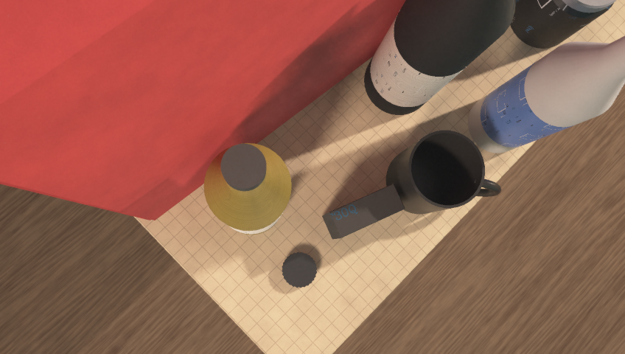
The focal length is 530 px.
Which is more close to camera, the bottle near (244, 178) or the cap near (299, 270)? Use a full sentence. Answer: Out of the bottle near (244, 178) and the cap near (299, 270), closest to the camera is the bottle.
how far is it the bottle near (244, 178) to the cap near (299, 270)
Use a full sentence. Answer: As the crow flies, the bottle near (244, 178) to the cap near (299, 270) is 30.3 centimeters.
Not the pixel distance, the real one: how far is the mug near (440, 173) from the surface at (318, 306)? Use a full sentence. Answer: The distance of the mug near (440, 173) from the surface at (318, 306) is about 22.3 centimeters.
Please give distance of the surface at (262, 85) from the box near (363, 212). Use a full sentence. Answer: The distance separating the surface at (262, 85) and the box near (363, 212) is roughly 21.1 centimeters.
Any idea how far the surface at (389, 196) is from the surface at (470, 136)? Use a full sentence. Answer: The vector from the surface at (389, 196) to the surface at (470, 136) has a length of 16.8 centimeters.
